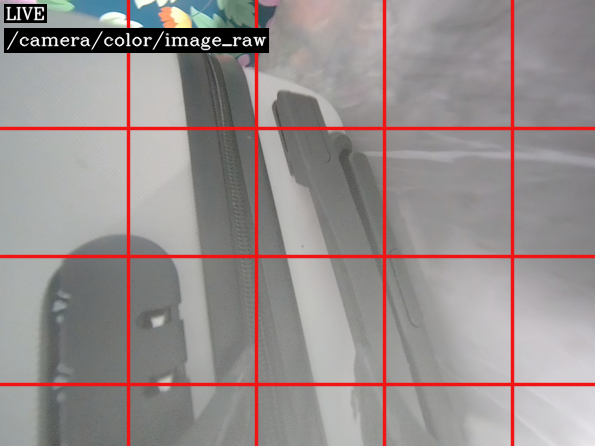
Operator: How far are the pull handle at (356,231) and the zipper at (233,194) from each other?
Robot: 6.1 centimetres
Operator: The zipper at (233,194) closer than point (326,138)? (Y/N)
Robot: Y
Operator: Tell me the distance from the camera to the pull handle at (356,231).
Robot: 12.4 centimetres
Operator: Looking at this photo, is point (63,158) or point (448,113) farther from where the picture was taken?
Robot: point (448,113)
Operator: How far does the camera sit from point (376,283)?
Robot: 12.0 centimetres
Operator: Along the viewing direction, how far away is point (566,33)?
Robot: 8.9 centimetres
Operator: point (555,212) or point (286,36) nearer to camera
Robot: point (555,212)
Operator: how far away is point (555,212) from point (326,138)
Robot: 10.3 centimetres
